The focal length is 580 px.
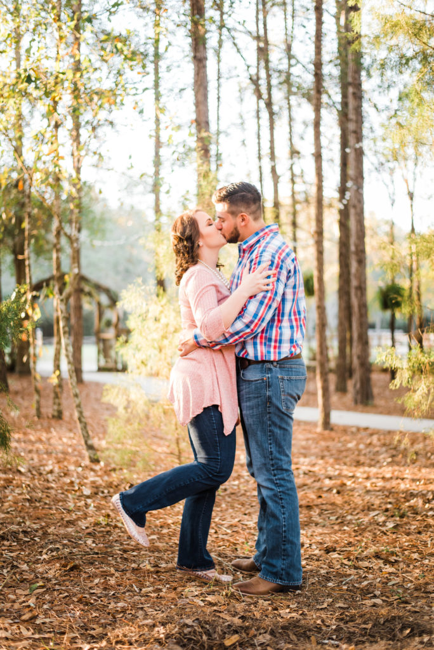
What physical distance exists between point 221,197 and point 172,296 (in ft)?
8.77

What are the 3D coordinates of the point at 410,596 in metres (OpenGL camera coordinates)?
(0.98, -1.38, -2.95)

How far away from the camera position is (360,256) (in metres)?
10.8

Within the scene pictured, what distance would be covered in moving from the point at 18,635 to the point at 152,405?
3259 millimetres

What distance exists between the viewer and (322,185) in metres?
9.16

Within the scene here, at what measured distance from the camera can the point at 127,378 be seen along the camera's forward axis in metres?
5.79

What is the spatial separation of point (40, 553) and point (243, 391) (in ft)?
5.31

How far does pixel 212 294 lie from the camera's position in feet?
9.87

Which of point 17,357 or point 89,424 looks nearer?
point 89,424

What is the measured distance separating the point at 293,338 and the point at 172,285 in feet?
9.44

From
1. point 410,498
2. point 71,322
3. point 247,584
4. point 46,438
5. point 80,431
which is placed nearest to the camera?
point 247,584

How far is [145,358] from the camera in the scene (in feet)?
18.8

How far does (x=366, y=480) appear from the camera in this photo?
6.00 metres

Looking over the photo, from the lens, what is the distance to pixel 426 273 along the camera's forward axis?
18.8 feet

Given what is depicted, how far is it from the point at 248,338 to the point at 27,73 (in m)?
3.09

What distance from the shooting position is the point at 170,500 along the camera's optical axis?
2988 mm

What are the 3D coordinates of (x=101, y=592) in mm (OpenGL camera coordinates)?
(-591, -1372, -2994)

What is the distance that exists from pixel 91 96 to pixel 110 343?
615 inches

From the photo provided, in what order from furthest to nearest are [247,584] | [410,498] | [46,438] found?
[46,438] > [410,498] > [247,584]

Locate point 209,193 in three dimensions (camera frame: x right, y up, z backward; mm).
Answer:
(-77, 1278, -5691)

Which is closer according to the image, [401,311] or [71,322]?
[401,311]

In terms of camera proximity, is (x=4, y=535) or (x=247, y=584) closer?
(x=247, y=584)

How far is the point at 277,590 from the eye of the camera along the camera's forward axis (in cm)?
300
